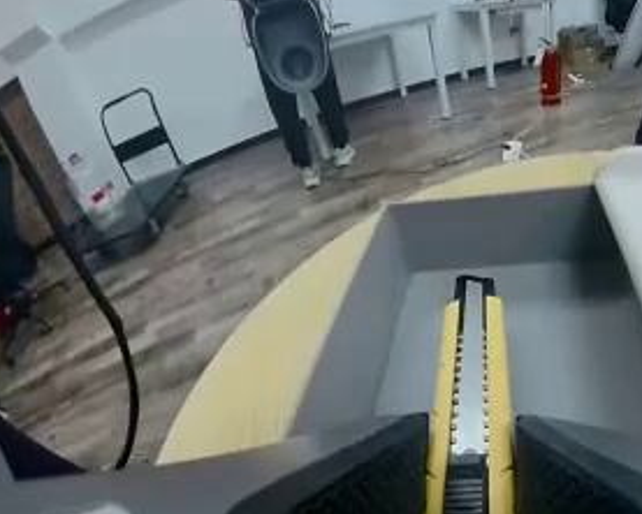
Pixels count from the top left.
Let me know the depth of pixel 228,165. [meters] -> 2.824 m
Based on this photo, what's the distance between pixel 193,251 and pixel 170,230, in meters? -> 0.447 m
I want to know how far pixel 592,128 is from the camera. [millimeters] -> 1386 mm
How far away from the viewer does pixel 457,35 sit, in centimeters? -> 250.6 cm
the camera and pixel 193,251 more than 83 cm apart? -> yes
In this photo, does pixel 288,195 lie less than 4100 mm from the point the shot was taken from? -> yes
